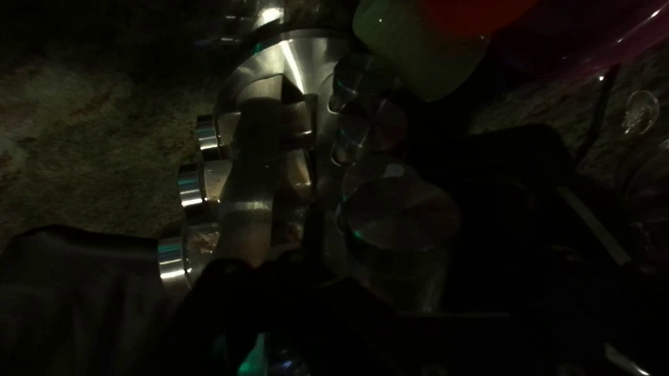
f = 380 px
Question: Work out how far the point at (1, 344) is from the point at (144, 49).
1: 55.3 cm 2: 17.5 cm 3: 9.9 cm 4: 31.1 cm
Answer: 1

Question: Camera distance of the point at (1, 344)?
1: 21.0 cm 2: 96.2 cm 3: 57.9 cm 4: 34.8 cm
Answer: 3

Question: Could you check which is nearer to the camera, the point at (642, 238) or the point at (196, 47)?
1: the point at (196, 47) 2: the point at (642, 238)
Answer: 1

Question: The point at (144, 49) is less than 17 cm from camera, true?
1: Yes 2: No
Answer: 2

Question: Can you tell me which is farther away, the point at (635, 63) or the point at (131, 219)?
1: the point at (131, 219) 2: the point at (635, 63)
Answer: 1

Question: How far is the point at (635, 63) away from the point at (642, 238)?
1: 32.2 cm 2: 21.8 cm
Answer: 1

Question: Tell me the distance from the camera to the point at (59, 222).
1: 10.7 cm 2: 47.6 cm 3: 22.5 cm
Answer: 2

